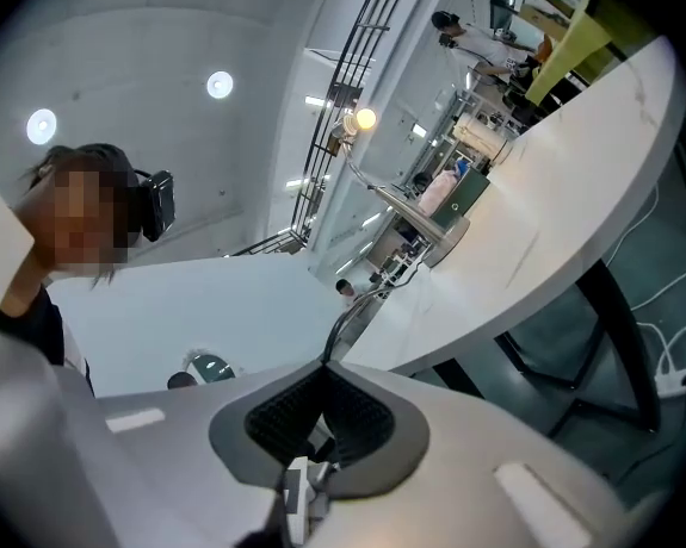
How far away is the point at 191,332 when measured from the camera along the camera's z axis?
54.70 inches

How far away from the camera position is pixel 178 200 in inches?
137.81

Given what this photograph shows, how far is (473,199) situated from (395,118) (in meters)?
3.514

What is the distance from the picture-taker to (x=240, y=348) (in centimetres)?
153.9

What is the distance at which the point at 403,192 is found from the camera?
285.7 centimetres

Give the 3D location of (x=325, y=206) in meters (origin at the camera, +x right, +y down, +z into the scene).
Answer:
(-0.374, -1.451, 3.727)

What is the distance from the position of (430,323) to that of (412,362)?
0.056m

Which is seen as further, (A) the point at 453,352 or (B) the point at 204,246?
(B) the point at 204,246

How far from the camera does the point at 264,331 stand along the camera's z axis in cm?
174.6

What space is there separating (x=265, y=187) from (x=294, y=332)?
4.593m

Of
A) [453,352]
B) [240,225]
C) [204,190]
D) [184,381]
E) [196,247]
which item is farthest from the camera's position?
[240,225]

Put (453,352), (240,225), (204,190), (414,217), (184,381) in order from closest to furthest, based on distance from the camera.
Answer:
1. (453,352)
2. (414,217)
3. (184,381)
4. (204,190)
5. (240,225)

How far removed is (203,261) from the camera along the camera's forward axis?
74.16 inches

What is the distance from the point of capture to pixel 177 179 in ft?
10.219

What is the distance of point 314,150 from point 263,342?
395.3 cm

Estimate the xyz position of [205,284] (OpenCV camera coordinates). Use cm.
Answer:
(-156.7, 11.9, 174.7)

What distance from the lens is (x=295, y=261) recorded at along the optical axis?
2501 mm

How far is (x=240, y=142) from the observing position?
3738 mm

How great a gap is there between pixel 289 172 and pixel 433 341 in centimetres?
643.4

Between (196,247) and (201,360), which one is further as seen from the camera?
(196,247)

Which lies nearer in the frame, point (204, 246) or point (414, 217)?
point (414, 217)

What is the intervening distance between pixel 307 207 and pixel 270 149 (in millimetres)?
1827

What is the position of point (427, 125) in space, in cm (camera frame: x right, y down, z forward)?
(213.6, -362.1, 350.6)
